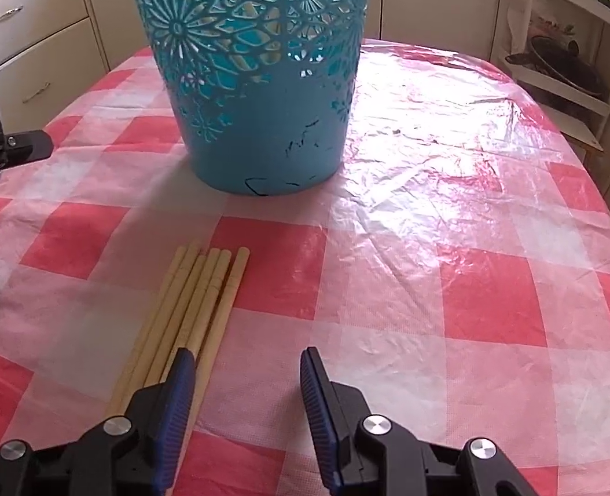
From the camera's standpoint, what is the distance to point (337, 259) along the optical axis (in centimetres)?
16.8

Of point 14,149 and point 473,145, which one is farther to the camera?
point 473,145

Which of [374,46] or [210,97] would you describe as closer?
[210,97]

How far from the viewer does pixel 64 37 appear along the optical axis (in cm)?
94.5

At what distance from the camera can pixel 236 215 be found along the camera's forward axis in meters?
0.19

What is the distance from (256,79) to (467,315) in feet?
0.45

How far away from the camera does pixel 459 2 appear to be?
82.2 centimetres

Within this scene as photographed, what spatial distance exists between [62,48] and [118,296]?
138.4 cm

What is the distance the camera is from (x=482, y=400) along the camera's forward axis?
11.9cm

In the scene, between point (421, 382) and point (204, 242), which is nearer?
point (421, 382)

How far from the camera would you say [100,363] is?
124 millimetres

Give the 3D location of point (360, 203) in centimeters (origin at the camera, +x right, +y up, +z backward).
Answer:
(3.1, 2.5, -19.6)

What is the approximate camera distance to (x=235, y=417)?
0.12m

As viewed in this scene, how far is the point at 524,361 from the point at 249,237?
14.4 centimetres

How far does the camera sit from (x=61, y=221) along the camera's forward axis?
0.18m

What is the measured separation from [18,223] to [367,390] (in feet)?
0.75

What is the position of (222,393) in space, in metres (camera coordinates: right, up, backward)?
(-0.029, -0.053, -0.121)

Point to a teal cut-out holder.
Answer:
(256, 57)
